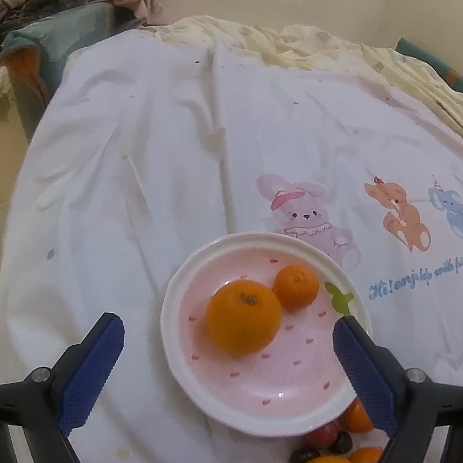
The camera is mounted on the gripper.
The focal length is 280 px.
width of the large orange @ (244,311)?
Answer:
5.8 centimetres
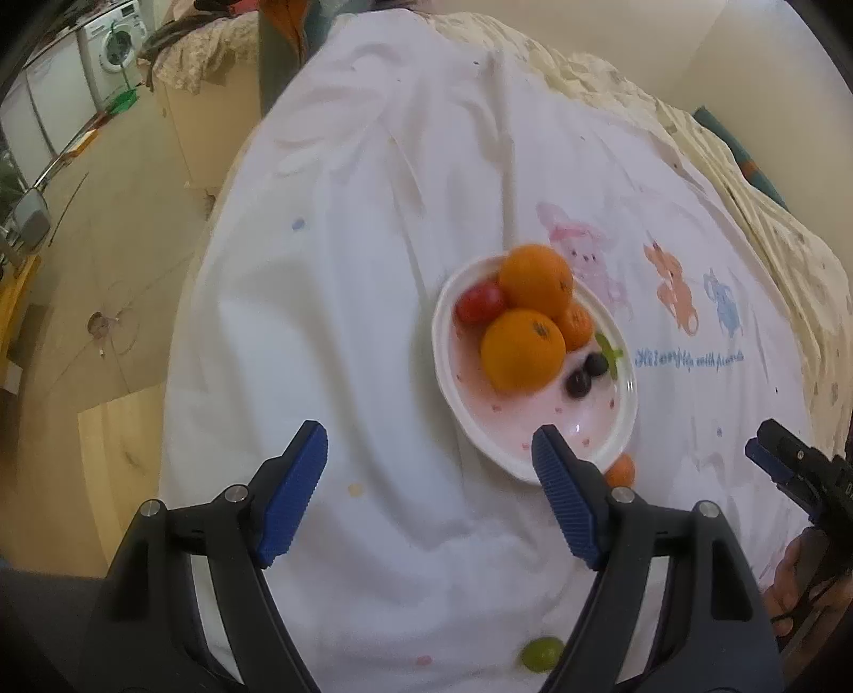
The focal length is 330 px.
width of the red tomato @ (484,301)?
Answer:
3.9 centimetres
